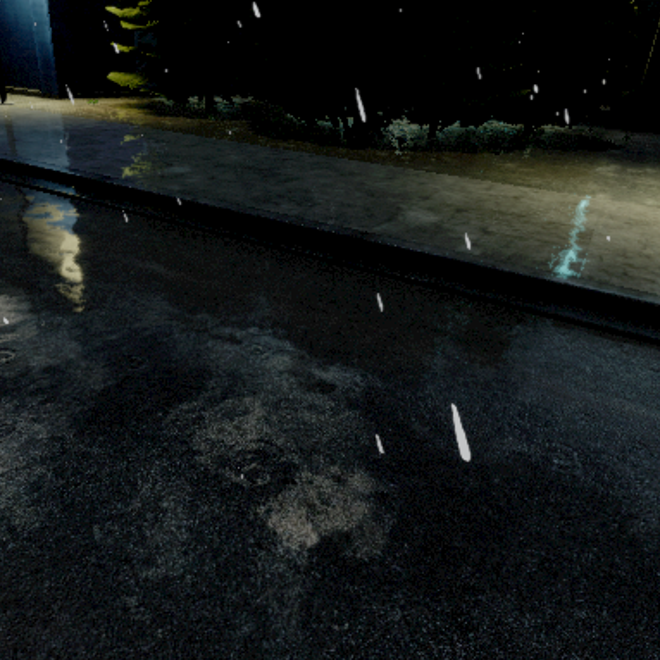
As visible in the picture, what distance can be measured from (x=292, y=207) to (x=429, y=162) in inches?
261

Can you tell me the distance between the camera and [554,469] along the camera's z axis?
150 inches

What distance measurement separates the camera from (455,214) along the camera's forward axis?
8.72m

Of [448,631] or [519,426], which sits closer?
[448,631]

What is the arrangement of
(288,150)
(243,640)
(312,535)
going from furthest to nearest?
(288,150) > (312,535) > (243,640)

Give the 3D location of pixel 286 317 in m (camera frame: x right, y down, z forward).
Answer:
(-0.44, -0.13, 5.57)

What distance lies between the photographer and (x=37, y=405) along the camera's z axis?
396cm

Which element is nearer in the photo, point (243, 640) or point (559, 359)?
point (243, 640)

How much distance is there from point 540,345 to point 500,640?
3.31 metres

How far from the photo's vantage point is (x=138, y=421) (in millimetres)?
3899

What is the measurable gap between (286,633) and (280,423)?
1597mm

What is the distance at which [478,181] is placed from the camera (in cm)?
1121

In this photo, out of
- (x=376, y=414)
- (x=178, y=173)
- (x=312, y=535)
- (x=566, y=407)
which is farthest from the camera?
(x=178, y=173)

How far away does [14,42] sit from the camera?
21.8 meters

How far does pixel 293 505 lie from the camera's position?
10.9ft

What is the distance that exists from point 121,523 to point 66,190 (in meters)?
7.70

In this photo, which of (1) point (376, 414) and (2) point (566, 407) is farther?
(2) point (566, 407)

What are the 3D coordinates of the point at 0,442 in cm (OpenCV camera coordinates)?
(-218, 74, 358)

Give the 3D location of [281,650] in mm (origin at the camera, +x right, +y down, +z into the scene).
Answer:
(-221, 1443, 2534)

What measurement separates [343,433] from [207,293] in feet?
8.82

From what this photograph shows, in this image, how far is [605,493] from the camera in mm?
3653

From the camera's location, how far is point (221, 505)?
3266mm

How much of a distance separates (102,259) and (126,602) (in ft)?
15.9
